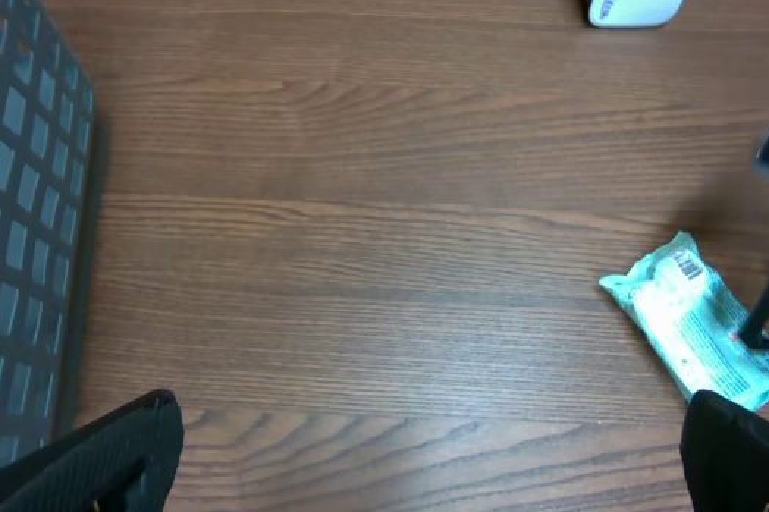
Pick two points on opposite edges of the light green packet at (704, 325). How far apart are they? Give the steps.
Physical span ≈ 6.7 cm
Edge pixels: (663, 357), (738, 300)
Span in the image = sqrt((738 - 663)^2 + (357 - 300)^2) = 94 px
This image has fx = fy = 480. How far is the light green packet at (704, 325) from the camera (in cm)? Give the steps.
Depth = focal length * physical span / span in the image = 480 * 6.7 / 94 = 34.2 cm
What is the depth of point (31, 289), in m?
0.263
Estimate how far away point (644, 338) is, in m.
0.349
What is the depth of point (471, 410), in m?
0.325
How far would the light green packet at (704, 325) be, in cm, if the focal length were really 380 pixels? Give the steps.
Depth = focal length * physical span / span in the image = 380 * 6.7 / 94 = 27.1 cm
